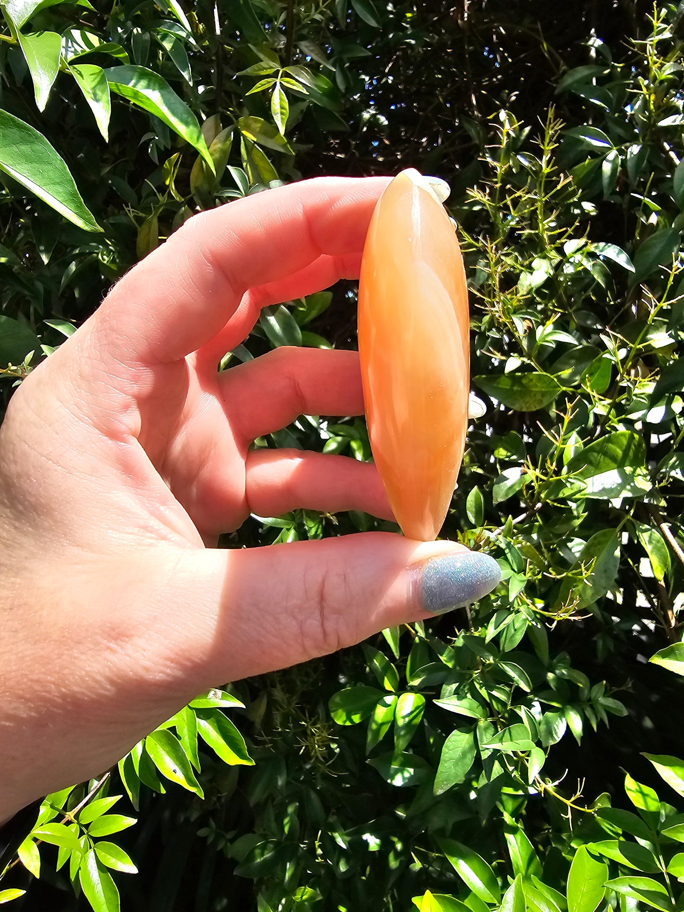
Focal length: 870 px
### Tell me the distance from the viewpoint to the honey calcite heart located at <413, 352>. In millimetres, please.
Around 182 millimetres

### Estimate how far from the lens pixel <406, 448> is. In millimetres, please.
Around 189 millimetres

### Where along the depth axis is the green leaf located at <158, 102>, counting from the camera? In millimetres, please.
Around 201 millimetres

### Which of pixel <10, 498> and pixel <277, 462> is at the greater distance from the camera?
Pixel <277, 462>

